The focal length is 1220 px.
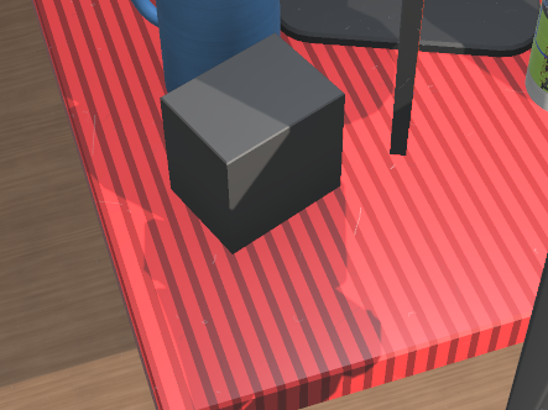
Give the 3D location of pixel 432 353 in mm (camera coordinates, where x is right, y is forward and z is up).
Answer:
(84, 654, -79)

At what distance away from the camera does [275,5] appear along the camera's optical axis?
27.46 inches

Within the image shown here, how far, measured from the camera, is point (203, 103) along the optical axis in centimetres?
64.3

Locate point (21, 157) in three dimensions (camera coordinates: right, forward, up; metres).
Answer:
(-0.409, 1.957, 0.077)

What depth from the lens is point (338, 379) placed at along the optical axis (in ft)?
2.107

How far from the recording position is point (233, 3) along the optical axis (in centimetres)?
66.7

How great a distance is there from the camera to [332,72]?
30.17 inches

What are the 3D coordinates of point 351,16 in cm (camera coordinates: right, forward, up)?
(5.0, 78.2, 12.1)

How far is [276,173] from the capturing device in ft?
2.146

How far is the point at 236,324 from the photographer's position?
65.3 cm

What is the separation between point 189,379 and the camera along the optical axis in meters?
0.633

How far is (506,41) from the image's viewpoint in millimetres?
767
